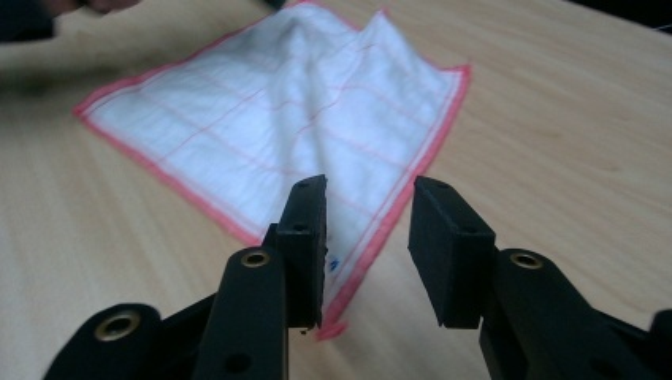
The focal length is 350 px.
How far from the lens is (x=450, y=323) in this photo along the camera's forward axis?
0.076 metres

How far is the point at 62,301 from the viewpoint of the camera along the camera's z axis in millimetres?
167

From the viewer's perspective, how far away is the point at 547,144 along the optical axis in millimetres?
247

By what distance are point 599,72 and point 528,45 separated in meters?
0.068

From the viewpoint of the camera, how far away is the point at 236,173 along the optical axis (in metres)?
0.225

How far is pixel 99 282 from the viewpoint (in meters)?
0.174

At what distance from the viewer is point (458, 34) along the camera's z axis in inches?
14.00

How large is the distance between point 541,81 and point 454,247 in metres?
0.297

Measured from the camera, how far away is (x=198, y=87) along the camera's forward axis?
285 mm

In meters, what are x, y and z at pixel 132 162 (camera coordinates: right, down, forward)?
(-0.136, -0.018, 0.229)

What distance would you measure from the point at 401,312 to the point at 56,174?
0.230 meters

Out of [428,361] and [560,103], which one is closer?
[428,361]

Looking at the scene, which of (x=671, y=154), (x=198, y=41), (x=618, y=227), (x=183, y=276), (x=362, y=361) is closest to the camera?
(x=362, y=361)

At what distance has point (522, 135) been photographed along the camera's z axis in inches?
9.97

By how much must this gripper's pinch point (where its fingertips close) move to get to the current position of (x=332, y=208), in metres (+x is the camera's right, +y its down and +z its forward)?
(-0.011, 0.005, 0.094)

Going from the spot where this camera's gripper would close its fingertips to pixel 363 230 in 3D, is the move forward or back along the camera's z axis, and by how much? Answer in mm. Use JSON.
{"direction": "forward", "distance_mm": 85}

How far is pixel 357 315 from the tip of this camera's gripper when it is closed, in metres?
0.076

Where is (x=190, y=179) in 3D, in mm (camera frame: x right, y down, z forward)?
(-92, -6, 220)

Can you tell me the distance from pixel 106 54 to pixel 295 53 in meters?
0.177

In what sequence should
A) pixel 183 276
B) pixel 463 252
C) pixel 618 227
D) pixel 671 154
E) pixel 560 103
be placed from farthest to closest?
pixel 560 103 > pixel 671 154 > pixel 618 227 > pixel 183 276 > pixel 463 252

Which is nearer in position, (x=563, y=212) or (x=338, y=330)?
(x=338, y=330)

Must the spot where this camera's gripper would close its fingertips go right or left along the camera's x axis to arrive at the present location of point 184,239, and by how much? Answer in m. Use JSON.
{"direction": "left", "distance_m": 0.093}

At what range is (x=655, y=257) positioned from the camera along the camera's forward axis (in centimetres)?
18.9

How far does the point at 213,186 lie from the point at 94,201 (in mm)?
70

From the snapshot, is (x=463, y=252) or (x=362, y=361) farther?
(x=362, y=361)

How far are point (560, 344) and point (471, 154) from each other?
20.6cm

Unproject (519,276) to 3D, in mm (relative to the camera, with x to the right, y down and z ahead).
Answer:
(34, 16, 63)
